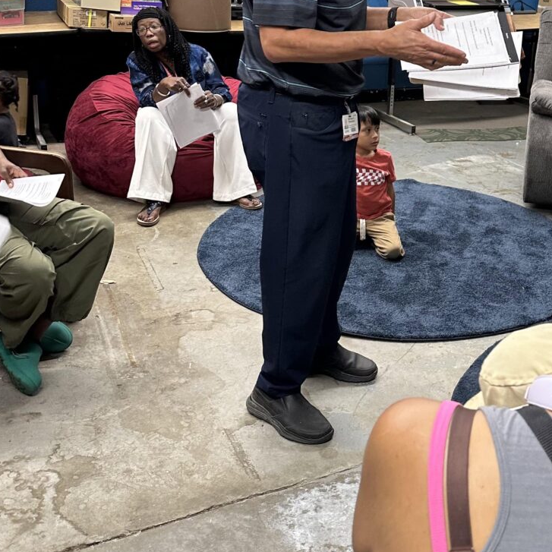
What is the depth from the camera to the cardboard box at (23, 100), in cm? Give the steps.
Edge pixels: (20, 71), (19, 136)
Physical size parallel to the image plane ≈ 37.1 cm
Apparent size = √((20 − 19)² + (136 − 71)²) = 65 px
Focal length ≈ 830 px
Distance from the camera = focal length × physical size ÷ apparent size = 830 × 37.1 ÷ 65 = 473.7 cm
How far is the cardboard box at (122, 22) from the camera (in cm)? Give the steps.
Edge pixels: (107, 22), (132, 22)
Physical size parallel to the image plane ≈ 13.4 cm
Apparent size = 132 − 107 = 25 px
Distance from the camera = focal length × physical size ÷ apparent size = 830 × 13.4 ÷ 25 = 444.9 cm
